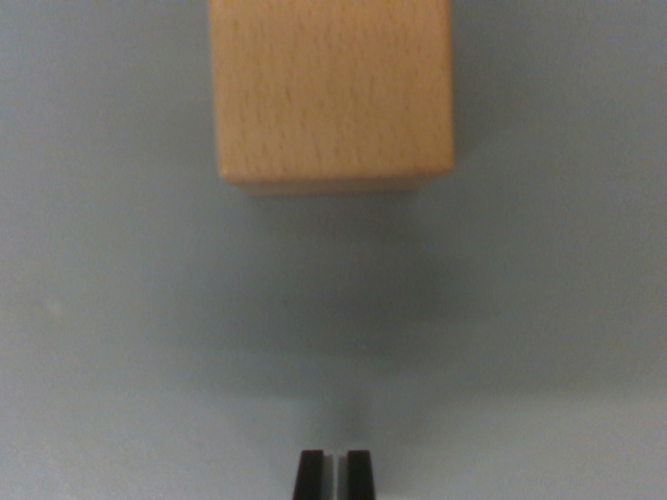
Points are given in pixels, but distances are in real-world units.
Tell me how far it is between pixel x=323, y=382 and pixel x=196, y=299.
~3.9 cm
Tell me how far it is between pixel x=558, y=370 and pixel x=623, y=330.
~2.0 cm
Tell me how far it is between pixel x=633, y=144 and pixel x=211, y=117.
~10.8 cm
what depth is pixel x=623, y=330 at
~16.7 cm
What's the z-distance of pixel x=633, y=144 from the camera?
~16.5 cm
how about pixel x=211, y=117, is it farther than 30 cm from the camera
nope
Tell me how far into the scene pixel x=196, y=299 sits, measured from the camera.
~16.1 cm
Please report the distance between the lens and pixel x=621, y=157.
~16.5 cm
